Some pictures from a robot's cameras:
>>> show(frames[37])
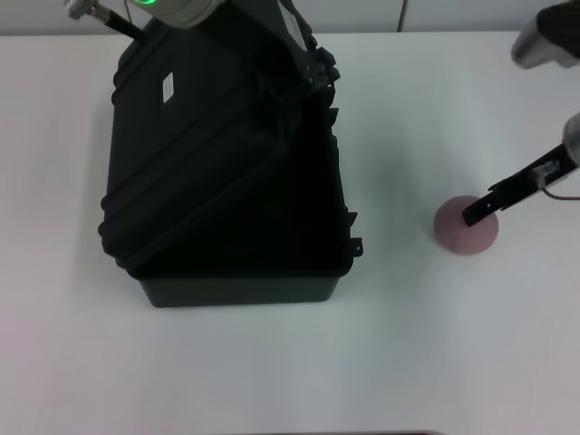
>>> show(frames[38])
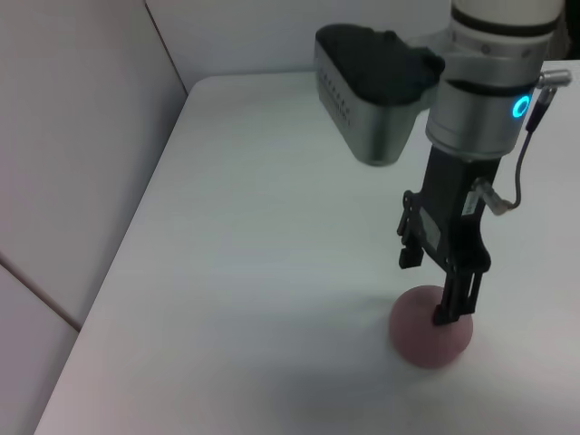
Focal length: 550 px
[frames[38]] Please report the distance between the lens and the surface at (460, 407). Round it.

Roughly 45 cm.

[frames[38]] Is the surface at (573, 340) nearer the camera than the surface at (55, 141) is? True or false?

True.

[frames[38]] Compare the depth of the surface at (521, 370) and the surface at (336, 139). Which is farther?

The surface at (336, 139).

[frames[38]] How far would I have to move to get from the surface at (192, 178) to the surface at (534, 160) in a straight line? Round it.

Roughly 39 cm.

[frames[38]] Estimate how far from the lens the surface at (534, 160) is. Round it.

Roughly 59 cm.

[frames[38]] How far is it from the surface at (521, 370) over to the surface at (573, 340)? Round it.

Roughly 5 cm.

